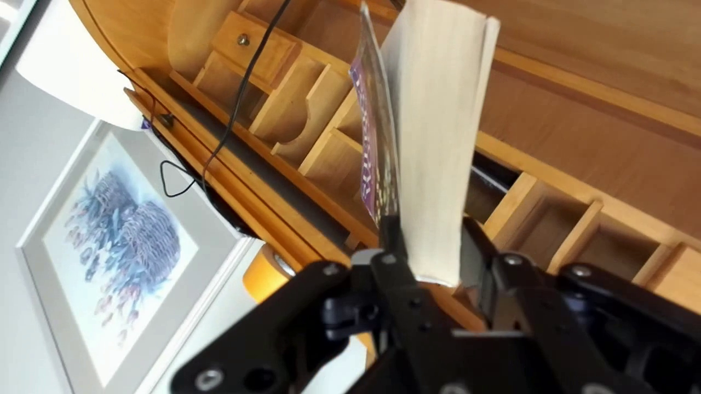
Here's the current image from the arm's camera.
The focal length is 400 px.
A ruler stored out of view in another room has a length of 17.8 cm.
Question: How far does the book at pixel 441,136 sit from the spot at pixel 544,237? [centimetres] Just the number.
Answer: 38.9

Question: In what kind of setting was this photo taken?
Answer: The photo was taken indoors at a wooden desk with small compartments.

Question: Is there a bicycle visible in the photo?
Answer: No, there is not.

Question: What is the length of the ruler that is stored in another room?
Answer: 17.8 cm

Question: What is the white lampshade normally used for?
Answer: Softening and directing a lamp's light

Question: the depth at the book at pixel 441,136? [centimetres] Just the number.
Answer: 15.8

